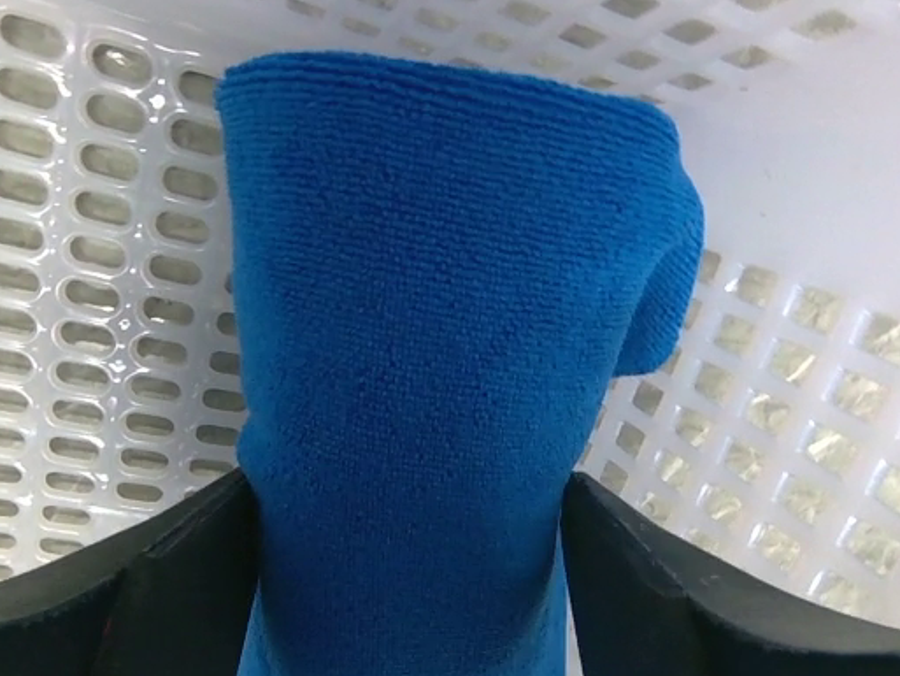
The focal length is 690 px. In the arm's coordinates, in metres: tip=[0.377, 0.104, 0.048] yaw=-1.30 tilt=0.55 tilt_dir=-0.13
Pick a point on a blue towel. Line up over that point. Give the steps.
Blue towel: at (469, 243)
Spot straight below the gripper: (414, 482)
Gap right in the image: about 0.002 m
Gap up in the image: about 0.056 m
Image right, in the arm's axes = (cos(yaw), sin(yaw)) = (cos(-1.30), sin(-1.30)) = (0.267, -0.964)
Image up, in the arm's axes = (-sin(yaw), cos(yaw)) = (0.964, 0.267)
Move = gap right * image right + gap up * image up = 0.002 * (0.267, -0.964) + 0.056 * (0.964, 0.267) = (0.055, 0.013) m
Target = tip + move = (0.377, 0.104) + (0.055, 0.013) = (0.432, 0.117) m
Length of the move = sqrt(0.055^2 + 0.013^2) = 0.057 m
Lined up to begin with (within 0.02 m)? 0.057 >= 0.02, so no
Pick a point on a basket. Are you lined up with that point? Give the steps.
Basket: at (816, 439)
Spot straight below the gripper: (414, 482)
Gap right in the image: about 0.064 m
Gap up in the image: about 0.022 m
Image right, in the arm's axes = (cos(yaw), sin(yaw)) = (cos(-1.30), sin(-1.30)) = (0.267, -0.964)
Image up, in the arm's axes = (-sin(yaw), cos(yaw)) = (0.964, 0.267)
Move = gap right * image right + gap up * image up = 0.064 * (0.267, -0.964) + 0.022 * (0.964, 0.267) = (0.038, -0.056) m
Target = tip + move = (0.377, 0.104) + (0.038, -0.056) = (0.415, 0.048) m
Length of the move = sqrt(0.038^2 + (-0.056)^2) = 0.068 m
Lined up (within 0.02 m)? 0.068 >= 0.02, so no
